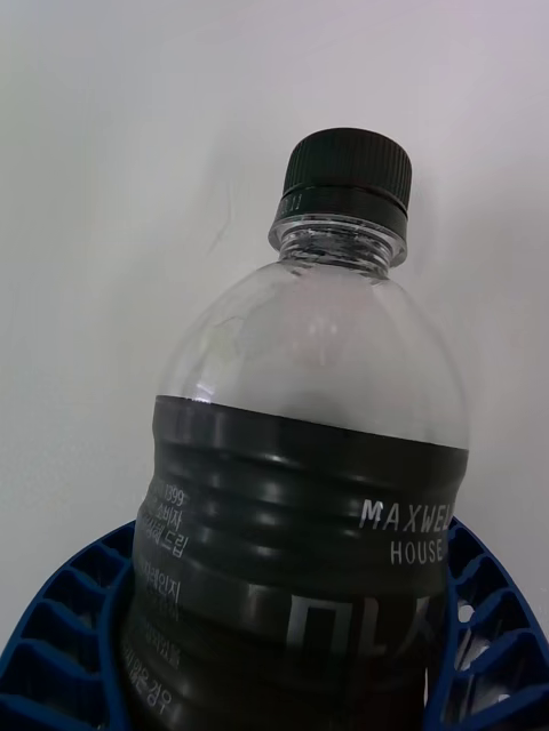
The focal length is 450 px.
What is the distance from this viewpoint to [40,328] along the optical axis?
0.162 meters

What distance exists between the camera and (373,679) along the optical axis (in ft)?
0.255

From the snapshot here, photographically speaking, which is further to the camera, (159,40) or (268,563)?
(159,40)

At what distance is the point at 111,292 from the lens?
158 mm

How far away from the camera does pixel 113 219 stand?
161 mm

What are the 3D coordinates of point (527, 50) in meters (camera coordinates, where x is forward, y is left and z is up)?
(0.137, -0.079, 0.098)

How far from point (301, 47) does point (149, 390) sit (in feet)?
0.423

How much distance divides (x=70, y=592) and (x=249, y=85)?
164 mm

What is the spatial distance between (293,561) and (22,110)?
19.7 centimetres

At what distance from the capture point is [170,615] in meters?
0.081

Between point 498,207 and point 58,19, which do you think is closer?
point 498,207

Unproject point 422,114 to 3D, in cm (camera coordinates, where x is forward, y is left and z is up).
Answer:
(14.2, -4.9, 8.1)

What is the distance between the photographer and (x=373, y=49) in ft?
0.484

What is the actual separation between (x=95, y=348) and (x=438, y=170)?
127mm

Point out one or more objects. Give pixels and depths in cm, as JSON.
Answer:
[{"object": "bottle", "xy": [309, 457], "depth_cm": 7.7}]

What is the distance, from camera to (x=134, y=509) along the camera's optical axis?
147mm

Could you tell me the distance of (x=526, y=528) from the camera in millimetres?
122

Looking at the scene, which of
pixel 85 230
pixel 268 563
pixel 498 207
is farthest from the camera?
pixel 85 230
